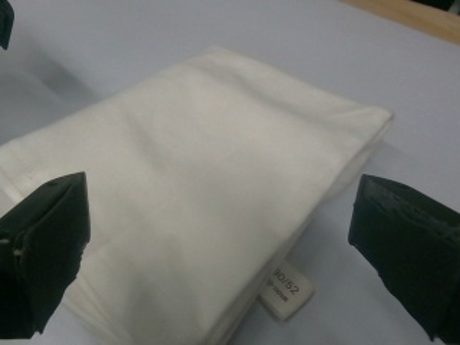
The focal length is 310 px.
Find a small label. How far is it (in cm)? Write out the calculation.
Position in the image: (285, 288)
Edge pixels: (270, 310), (300, 273)
Size in pixels = √((300 − 270)² + (310 − 273)²) = 48 px
True size ≈ 2.1 cm
Distance = focal length × true size / size in pixels = 310 × 2.1 / 48 = 13.6 cm
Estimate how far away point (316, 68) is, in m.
0.23
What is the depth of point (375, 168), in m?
0.18
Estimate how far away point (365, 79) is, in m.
0.23
